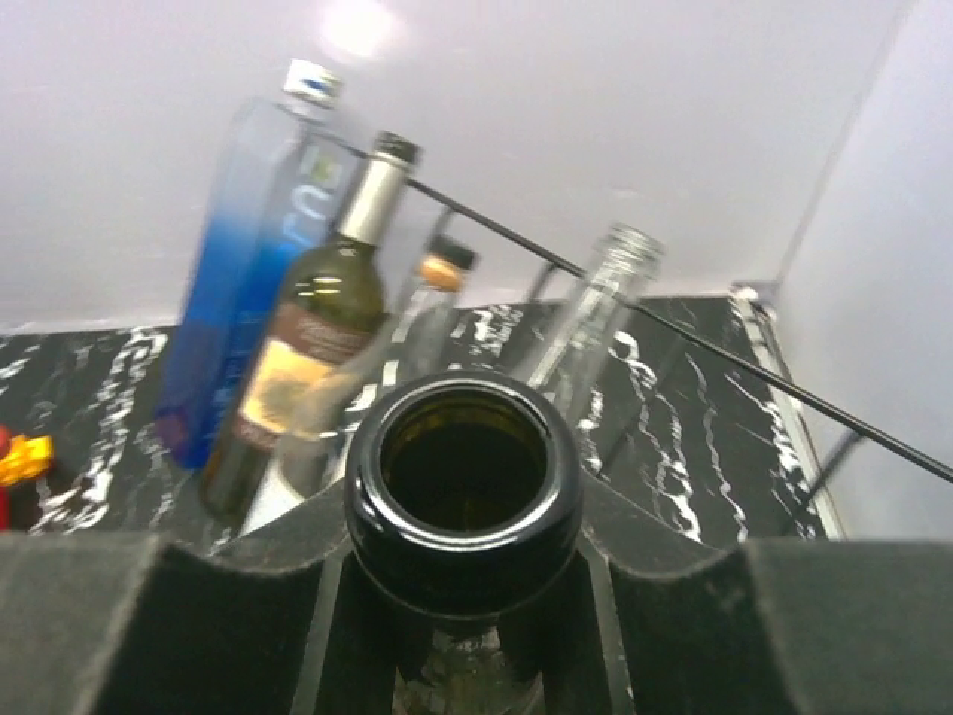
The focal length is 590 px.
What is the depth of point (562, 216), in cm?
52.6
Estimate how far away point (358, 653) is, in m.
0.071
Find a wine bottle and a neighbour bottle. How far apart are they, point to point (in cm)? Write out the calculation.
Wine bottle: at (329, 312), depth: about 37.1 cm
Neighbour bottle: at (286, 167), depth: about 38.5 cm
Difference across the image: about 10.2 cm
Depth difference = 38.5 - 37.1 = 1.4 cm
Straight-line distance = sqrt(difference across the image^2 + depth difference^2) = sqrt(10.2^2 + 1.4^2) = 10.3 cm
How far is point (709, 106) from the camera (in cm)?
44.1
